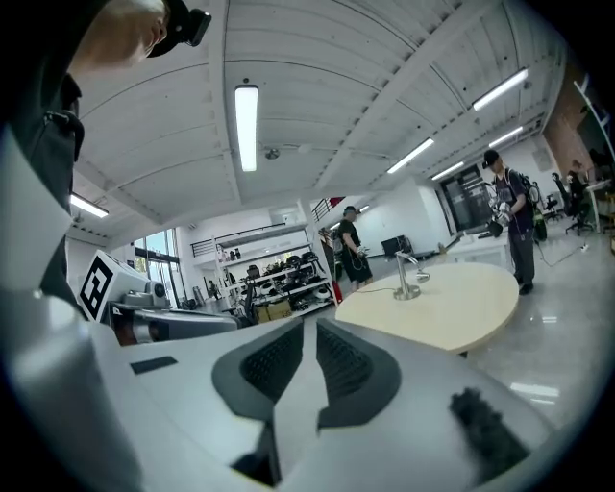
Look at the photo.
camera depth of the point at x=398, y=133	216 cm
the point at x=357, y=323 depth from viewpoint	62 cm
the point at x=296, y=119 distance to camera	159 cm
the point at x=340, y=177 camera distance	362 cm
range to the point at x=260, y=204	324 cm
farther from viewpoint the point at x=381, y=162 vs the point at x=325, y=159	the point at x=381, y=162
